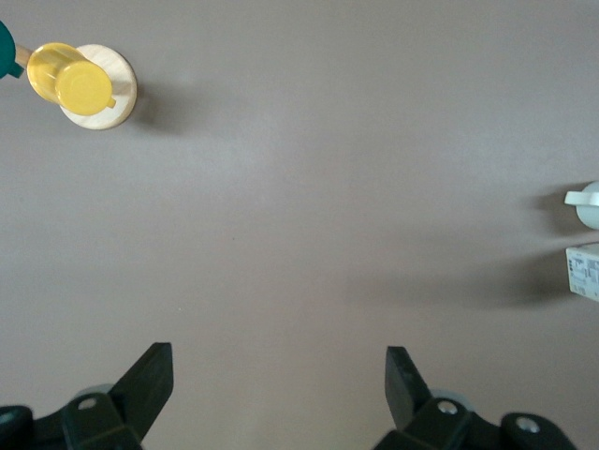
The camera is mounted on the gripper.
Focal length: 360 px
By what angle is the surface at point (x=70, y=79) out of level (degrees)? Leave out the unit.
50
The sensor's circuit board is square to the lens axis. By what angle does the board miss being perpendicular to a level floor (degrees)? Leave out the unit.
84
